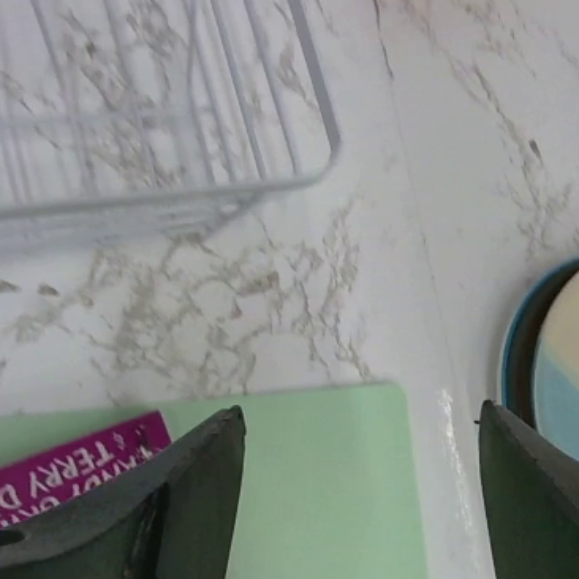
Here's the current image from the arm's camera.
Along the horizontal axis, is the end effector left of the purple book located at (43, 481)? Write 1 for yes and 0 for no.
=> 0
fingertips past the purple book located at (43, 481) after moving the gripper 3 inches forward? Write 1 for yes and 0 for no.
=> 1
